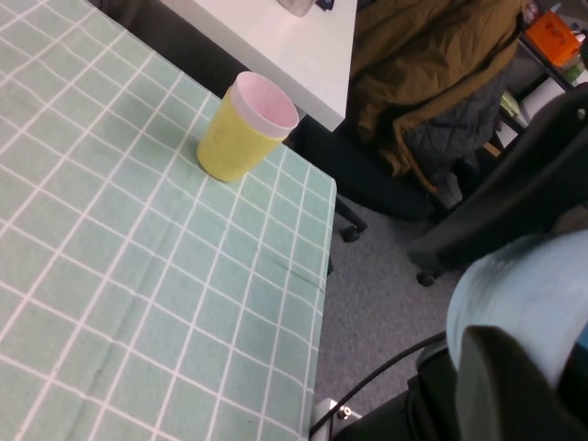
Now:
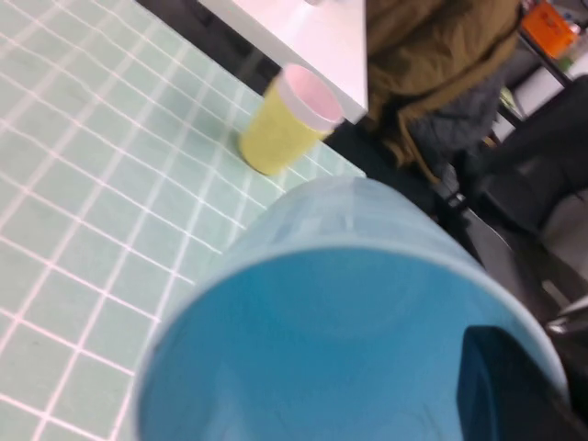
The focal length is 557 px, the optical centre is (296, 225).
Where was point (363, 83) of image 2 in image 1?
[344, 92]
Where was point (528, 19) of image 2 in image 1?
[532, 29]
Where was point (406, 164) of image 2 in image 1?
[402, 173]
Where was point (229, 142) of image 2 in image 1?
[186, 150]
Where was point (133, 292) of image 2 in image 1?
[60, 297]
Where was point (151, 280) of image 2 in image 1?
[81, 285]
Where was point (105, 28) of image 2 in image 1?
[64, 38]
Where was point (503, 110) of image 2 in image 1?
[507, 119]
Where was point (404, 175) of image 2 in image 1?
[399, 183]
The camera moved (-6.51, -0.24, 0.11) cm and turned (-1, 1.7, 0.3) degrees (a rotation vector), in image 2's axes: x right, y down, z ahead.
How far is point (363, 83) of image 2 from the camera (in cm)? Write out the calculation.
In image 1: (344, 92)
Lens distortion: small
With the camera's turn undone = (344, 92) rotated by (1, -1.7, -0.3) degrees = (327, 82)
Shift in x = 327 - 363 = -36 px
Pixels from centre = 327 - 296 = 31 px
Depth = (focal length * move right - pixels from centre * move ahead) / shift = (557 * (-6.51) - 31 * 0.11) / (-36) = (-3626.07 - 3.41) / (-36) = -3629.48 / (-36) = 100.8 cm
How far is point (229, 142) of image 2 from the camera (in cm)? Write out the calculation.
In image 1: (186, 150)
Lens distortion: small
With the camera's turn undone = (186, 150) rotated by (1, -1.7, -0.3) degrees = (168, 140)
Shift in x = 168 - 229 = -61 px
Pixels from centre = 168 - 296 = -128 px
Depth = (focal length * move right - pixels from centre * move ahead) / shift = (557 * (-6.51) - (-128) * 0.11) / (-61) = (-3626.07 - (-14.08)) / (-61) = -3611.99 / (-61) = 59.2 cm
